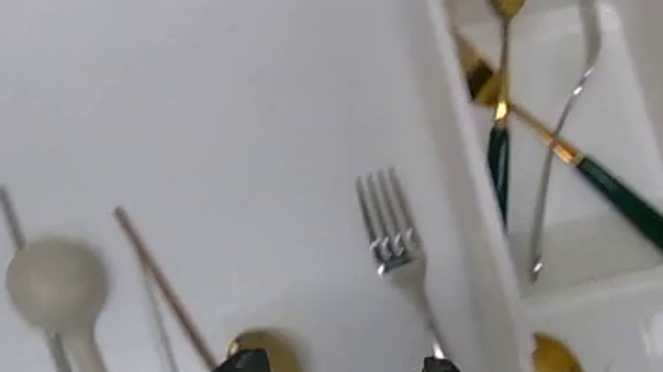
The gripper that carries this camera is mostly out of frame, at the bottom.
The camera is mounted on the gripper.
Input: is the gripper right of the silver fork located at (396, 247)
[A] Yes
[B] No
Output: [B]
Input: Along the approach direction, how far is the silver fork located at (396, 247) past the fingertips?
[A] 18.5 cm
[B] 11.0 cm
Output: [A]
